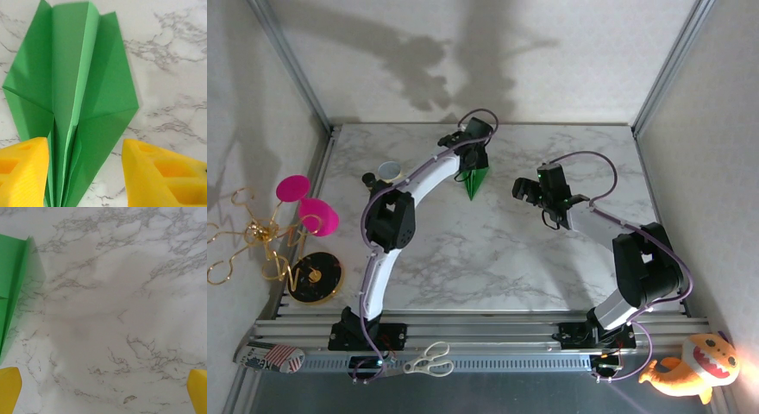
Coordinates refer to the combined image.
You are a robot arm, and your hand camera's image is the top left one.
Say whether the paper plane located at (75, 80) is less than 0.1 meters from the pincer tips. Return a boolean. True
